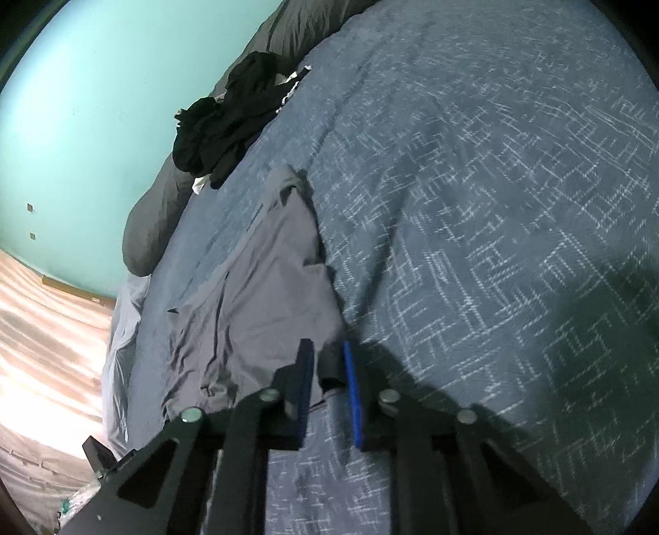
The spot at [525, 371] is at a depth of 6 cm.
The real-world distance between the spot at [524, 226] and the spot at [383, 140] is approximately 13 cm.
In the real scene, the spot at [508, 242] and the spot at [485, 394] are separated by 6 cm, point to point.
Measured point to point, the spot at [463, 239] and the spot at [465, 125] are 8 cm apart.
